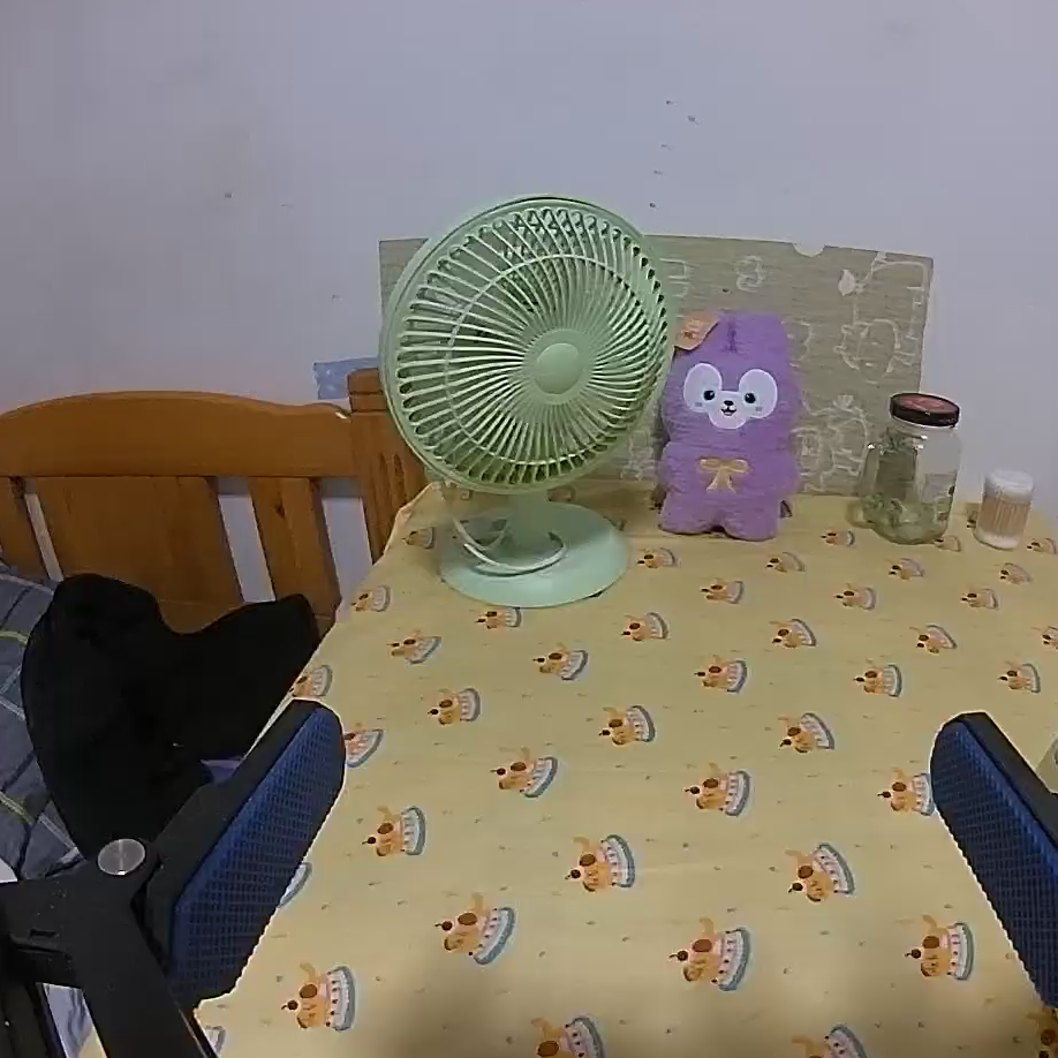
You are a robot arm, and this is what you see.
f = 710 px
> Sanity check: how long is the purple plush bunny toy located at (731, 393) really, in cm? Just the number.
22.2
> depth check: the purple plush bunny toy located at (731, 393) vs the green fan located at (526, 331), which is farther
purple plush bunny toy
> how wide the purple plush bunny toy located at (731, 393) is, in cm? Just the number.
12.4
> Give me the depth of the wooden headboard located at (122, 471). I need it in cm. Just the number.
78.7
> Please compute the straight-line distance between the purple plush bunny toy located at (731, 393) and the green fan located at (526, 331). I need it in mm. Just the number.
273
